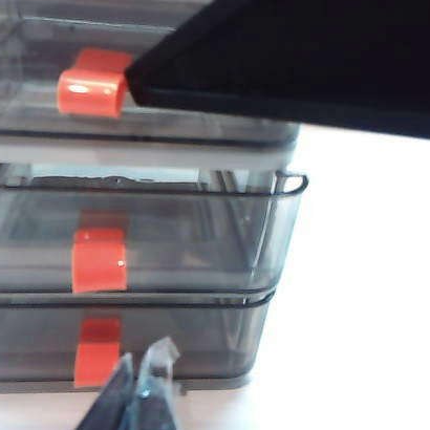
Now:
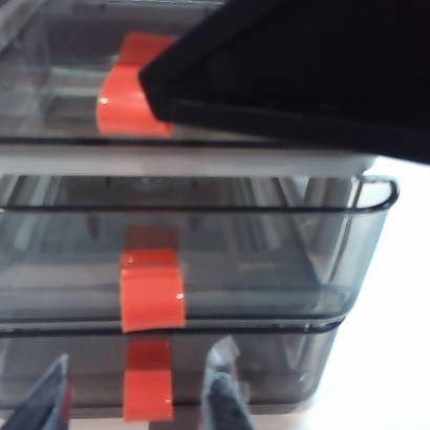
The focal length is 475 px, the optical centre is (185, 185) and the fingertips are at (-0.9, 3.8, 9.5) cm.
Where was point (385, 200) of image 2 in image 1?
[298, 187]
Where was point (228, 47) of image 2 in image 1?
[196, 47]
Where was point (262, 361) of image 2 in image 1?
[204, 336]
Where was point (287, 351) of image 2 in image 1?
[227, 326]
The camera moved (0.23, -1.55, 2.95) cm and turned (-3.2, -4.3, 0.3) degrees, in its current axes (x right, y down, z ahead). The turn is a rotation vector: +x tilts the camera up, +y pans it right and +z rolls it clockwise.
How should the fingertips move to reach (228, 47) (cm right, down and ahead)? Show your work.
Match in image 1: (196, 47)
Lens distortion: small
With the camera's turn undone = (196, 47) rotated by (3.2, 4.3, -0.3) degrees = (232, 17)
Disparity in y = 17 − 47 = -30 px
Pixels from centre = 17 − 185 = -168 px
Depth = (focal length × move down − pixels from centre × move ahead) / disparity = (475 × (-1.55) − (-168) × 2.95) / (-30) = (-736.25 − (-495.6)) / (-30) = -240.65 / (-30) = 8.0 cm
Right of the camera = (x − centre x) × depth / focal length = (228 − 185) × 8.0 / 475 = 0.7 cm
Down from the camera = (y − centre y) × depth / focal length = (47 − 185) × 8.0 / 475 = -2.3 cm
From the fingertips = (right, down, depth) − fingertips = (0.7, -2.3, 8.0) − (-0.9, 3.8, 9.5) = (1.6, -6.1, -1.5) cm
Between the fingers? no
